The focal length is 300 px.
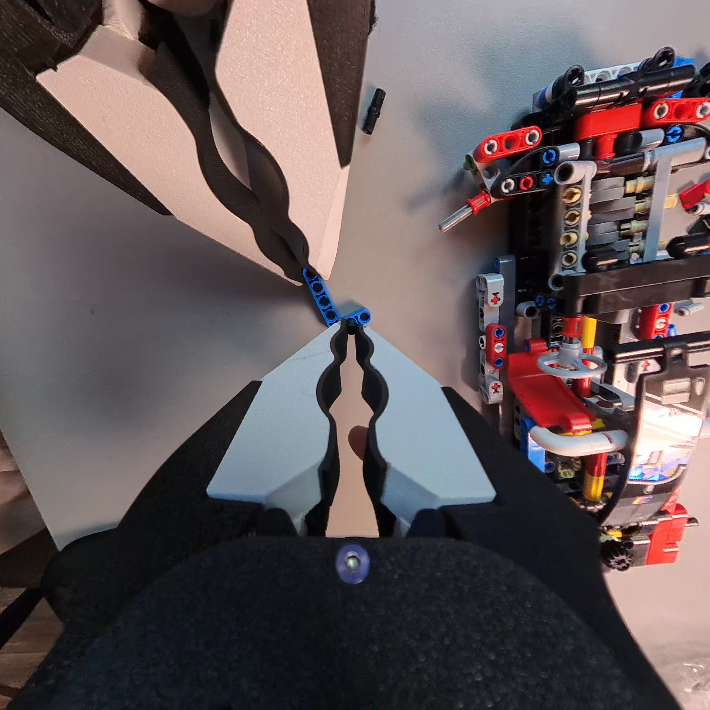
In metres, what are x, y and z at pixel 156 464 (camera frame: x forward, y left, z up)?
(0.195, 0.130, -0.072)

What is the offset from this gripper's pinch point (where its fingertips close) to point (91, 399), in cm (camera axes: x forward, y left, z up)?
(2.7, 15.8, -4.1)

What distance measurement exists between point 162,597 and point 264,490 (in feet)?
0.075

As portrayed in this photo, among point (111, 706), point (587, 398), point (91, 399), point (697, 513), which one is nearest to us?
point (111, 706)

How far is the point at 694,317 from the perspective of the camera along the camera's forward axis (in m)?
0.169

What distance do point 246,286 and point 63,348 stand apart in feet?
0.368

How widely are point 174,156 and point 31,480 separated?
0.242 meters

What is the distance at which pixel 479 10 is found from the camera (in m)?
0.124

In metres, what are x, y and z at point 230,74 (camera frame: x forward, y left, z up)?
(0.070, 0.029, 0.066)

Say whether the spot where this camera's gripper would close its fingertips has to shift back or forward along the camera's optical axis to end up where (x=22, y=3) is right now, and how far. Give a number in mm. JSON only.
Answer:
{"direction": "back", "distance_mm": 95}

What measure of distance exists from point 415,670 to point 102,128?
0.130 m

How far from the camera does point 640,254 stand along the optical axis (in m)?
0.125

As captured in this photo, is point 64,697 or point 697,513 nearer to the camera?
point 64,697

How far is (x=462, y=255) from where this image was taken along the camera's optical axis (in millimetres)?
156

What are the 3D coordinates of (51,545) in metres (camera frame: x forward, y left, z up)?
(0.295, 0.301, -0.189)

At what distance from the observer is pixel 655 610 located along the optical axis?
0.251 m

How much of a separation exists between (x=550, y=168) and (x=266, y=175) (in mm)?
124

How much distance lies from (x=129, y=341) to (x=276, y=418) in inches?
5.44

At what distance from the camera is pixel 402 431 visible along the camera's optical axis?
7.9 centimetres

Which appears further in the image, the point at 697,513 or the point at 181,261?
the point at 697,513

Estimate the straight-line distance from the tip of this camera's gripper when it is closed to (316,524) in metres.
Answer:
0.145

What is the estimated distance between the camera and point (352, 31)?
6.7cm

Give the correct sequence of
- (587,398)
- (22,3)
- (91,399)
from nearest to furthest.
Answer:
(22,3)
(587,398)
(91,399)

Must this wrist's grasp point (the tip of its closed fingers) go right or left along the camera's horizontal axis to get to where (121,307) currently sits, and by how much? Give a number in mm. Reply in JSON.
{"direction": "left", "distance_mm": 127}

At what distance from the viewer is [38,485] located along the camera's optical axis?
198 mm

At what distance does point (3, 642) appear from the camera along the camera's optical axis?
1.413 ft

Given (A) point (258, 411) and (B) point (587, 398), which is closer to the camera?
(A) point (258, 411)
